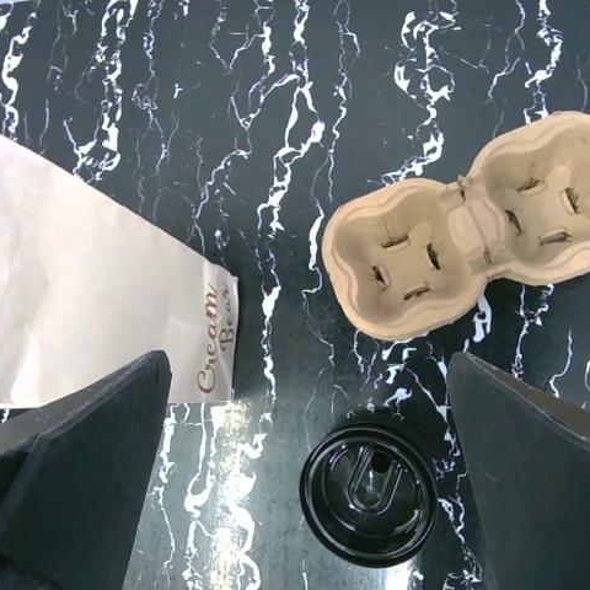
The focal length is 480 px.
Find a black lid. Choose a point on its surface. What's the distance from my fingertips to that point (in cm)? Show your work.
Where the fingertips would meet: pixel (307, 363), depth ≈ 14.9 cm
Black lid: pixel (366, 482), depth ≈ 32.0 cm
Forward = object depth - fingertip depth = 32.0 - 14.9 = 17.1 cm
Right of the fingertips ≈ 3.7 cm
Down from the fingertips ≈ 10.2 cm
Total distance = √(forward² + right² + down²) = √(17.1² + 3.7² + 10.2²) = 20.3 cm
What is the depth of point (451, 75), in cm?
42.1
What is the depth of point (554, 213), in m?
0.35
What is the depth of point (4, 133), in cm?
53.5
